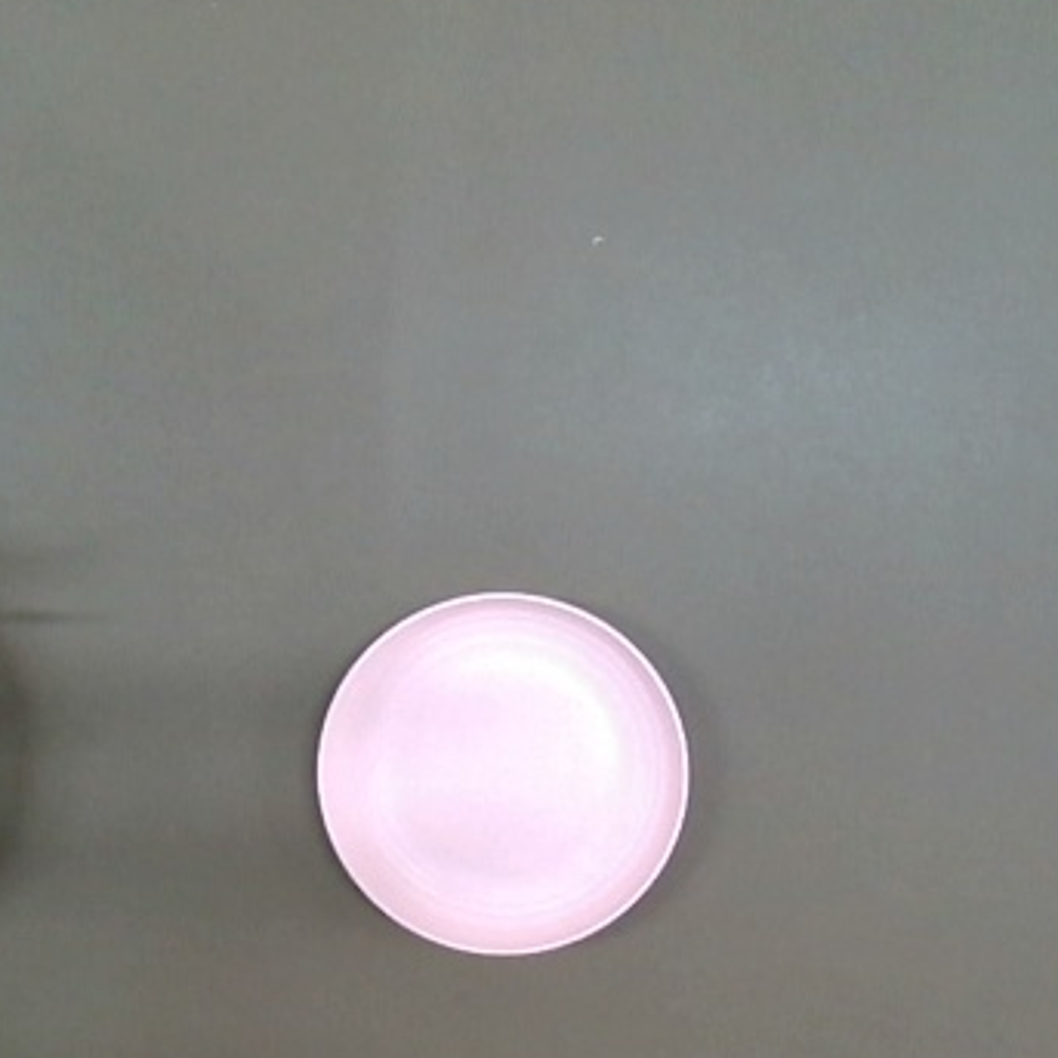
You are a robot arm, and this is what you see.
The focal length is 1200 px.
How wide does the pink plate measure?
A) 36.8cm
B) 19.6cm
Answer: B
What's the distance to the pink plate from the camera position?
A) 64.6cm
B) 29.7cm
Answer: A
